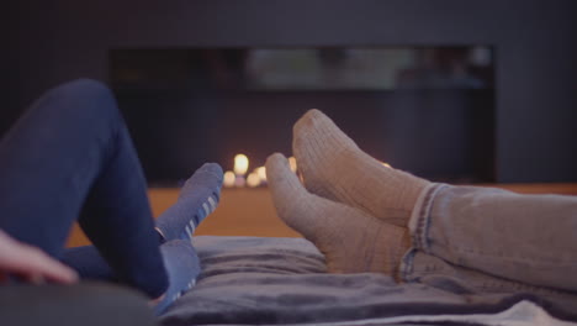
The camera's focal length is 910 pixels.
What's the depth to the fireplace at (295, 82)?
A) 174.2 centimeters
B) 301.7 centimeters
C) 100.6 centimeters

B

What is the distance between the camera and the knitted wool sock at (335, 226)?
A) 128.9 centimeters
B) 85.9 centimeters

A

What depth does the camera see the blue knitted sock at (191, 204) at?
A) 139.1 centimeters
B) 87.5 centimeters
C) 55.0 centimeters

A

